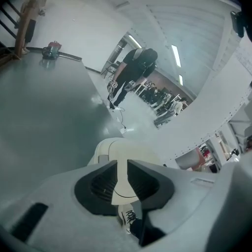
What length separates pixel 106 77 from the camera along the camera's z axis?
12.780 feet

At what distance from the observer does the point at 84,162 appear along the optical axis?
554 mm

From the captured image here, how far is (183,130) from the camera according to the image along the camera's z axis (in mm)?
543

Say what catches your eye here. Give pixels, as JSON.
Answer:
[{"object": "lid", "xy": [130, 147]}, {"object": "person", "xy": [133, 68]}]

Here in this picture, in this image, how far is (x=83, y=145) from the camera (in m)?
0.635

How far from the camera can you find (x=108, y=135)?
2.893 ft

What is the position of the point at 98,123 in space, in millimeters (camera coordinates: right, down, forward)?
(-354, -35, 910)

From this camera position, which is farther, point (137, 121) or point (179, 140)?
point (137, 121)

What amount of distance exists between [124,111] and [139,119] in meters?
0.662

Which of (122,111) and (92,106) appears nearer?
(92,106)

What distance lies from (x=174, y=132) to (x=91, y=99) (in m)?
1.238

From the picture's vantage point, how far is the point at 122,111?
2.460 m

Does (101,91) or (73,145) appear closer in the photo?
(73,145)

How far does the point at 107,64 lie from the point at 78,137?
15.306ft

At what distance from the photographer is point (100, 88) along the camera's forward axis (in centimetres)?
259.5

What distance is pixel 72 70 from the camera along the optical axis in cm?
142.8

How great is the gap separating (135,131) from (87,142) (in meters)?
1.649

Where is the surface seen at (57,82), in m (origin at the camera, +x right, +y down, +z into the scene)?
(-1.211, -0.786, 0.902)
